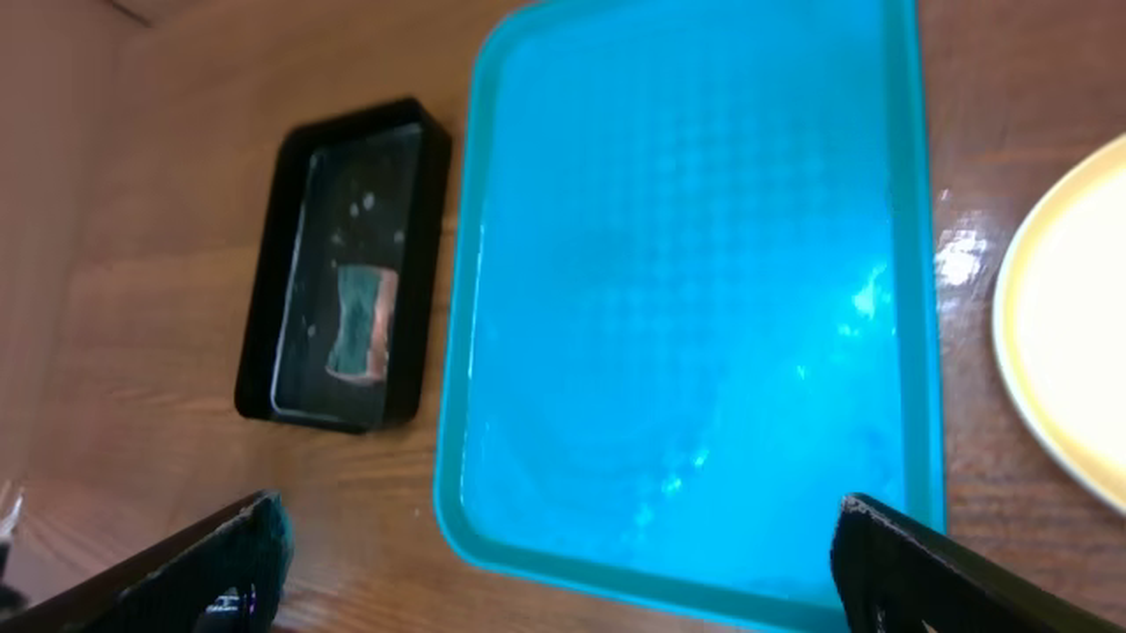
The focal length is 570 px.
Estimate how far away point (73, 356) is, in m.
0.77
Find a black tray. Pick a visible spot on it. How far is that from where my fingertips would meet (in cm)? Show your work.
Where the fingertips would meet: at (556, 524), depth ≈ 9.5 cm
Black tray: at (329, 370), depth ≈ 48.0 cm
Forward = object depth - fingertip depth = 48.0 - 9.5 = 38.5 cm
Right of the fingertips ≈ -19.2 cm
Down from the fingertips ≈ 1.2 cm
Straight-line distance = √(forward² + right² + down²) = √(38.5² + (-19.2)² + 1.2²) = 43.0 cm
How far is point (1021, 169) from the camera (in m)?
0.28
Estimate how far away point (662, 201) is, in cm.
36.7
